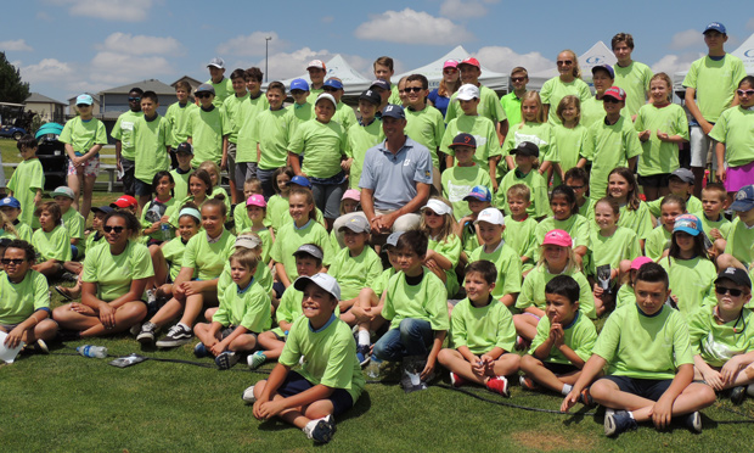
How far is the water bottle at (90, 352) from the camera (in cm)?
616.4
